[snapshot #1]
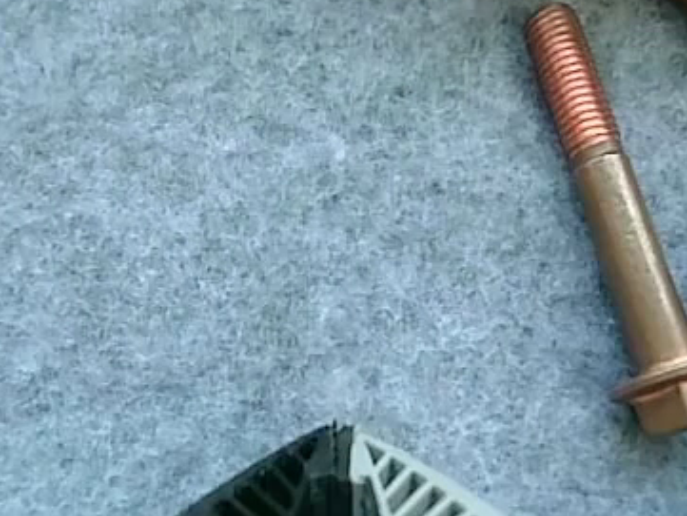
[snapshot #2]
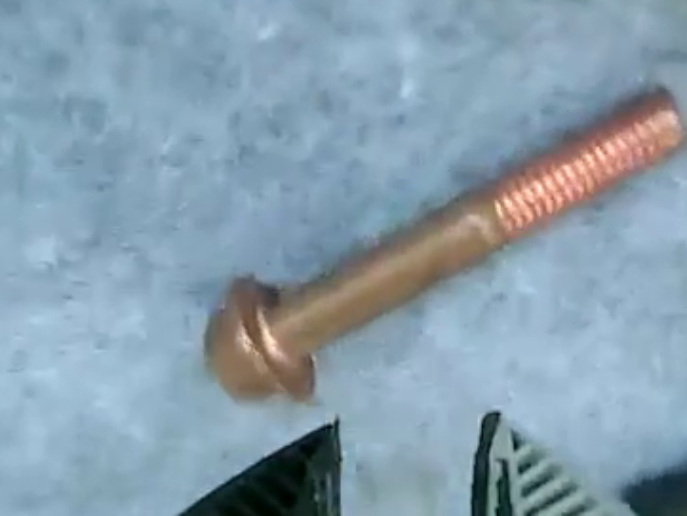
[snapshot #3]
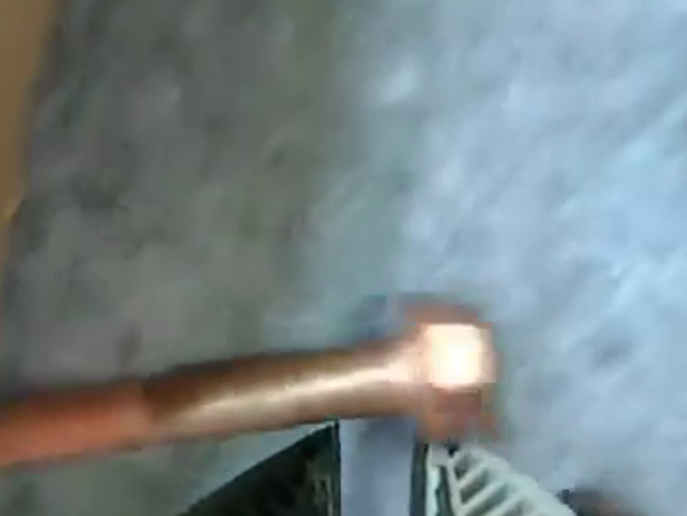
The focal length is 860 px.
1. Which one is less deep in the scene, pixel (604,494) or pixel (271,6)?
Going with pixel (271,6).
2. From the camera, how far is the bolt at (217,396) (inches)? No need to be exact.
Roughly 4 inches from the viewpoint.
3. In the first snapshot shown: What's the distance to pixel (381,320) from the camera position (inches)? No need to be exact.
Its depth is about 5 inches.
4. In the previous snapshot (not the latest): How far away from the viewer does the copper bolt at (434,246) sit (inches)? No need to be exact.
Somewhere near 5 inches.
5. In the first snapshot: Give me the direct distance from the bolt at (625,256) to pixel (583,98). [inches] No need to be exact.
About 1 inch.
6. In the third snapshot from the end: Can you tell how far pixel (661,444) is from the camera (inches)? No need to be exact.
Close to 5 inches.
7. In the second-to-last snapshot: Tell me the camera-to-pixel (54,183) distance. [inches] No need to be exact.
Depth: 5 inches.
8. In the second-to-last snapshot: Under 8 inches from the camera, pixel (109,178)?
yes
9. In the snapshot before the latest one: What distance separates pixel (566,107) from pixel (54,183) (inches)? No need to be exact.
About 3 inches, straight-line.
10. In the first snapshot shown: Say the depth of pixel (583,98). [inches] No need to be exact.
5 inches.
